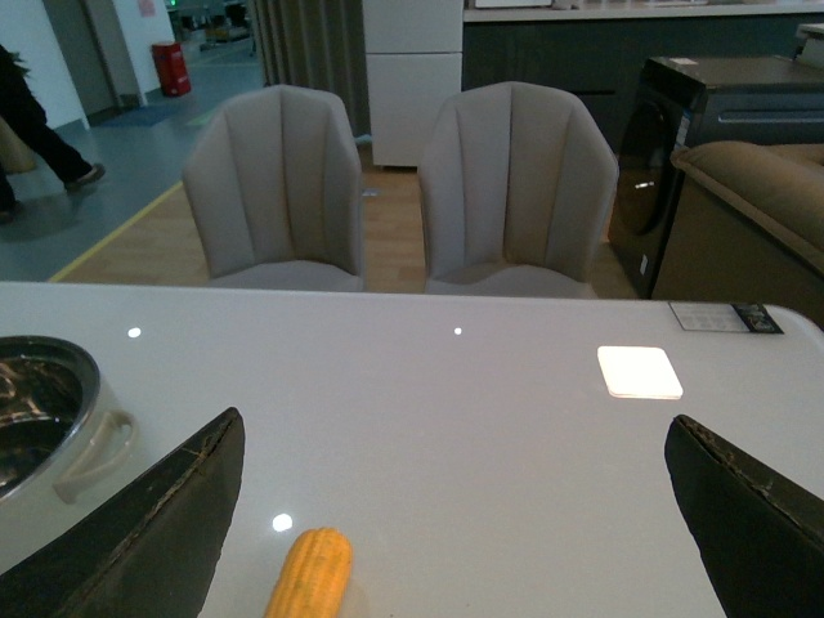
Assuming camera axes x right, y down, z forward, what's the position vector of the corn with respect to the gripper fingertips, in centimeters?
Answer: (-7.9, 16.6, 27.8)
